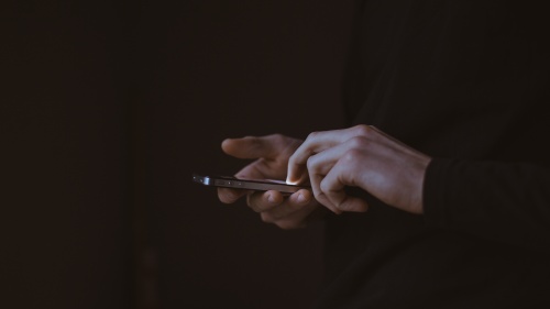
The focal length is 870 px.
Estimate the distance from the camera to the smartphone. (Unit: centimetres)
Approximately 83.4 cm.
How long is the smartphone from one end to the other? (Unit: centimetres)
Approximately 11.3 cm.
